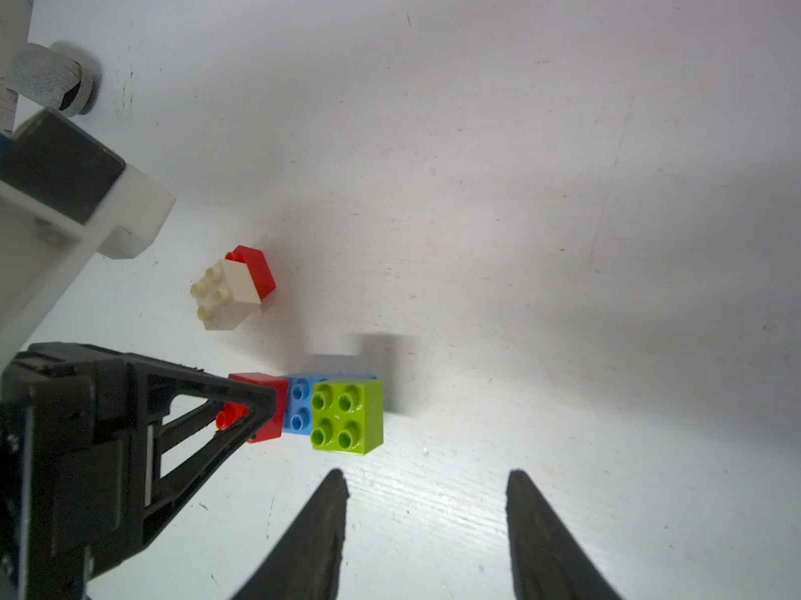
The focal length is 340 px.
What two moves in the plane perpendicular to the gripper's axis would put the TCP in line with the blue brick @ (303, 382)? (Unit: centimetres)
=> left by 6.9 and down by 4.3
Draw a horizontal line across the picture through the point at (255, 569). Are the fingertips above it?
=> yes
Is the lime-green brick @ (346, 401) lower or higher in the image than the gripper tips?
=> higher
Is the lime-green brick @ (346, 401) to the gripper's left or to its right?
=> left
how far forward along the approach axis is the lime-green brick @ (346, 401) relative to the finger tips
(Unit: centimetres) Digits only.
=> 7.1
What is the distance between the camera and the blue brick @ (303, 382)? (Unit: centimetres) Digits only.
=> 20.1
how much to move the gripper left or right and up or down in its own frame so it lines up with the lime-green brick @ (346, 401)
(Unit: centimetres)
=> left by 3.8 and down by 3.4
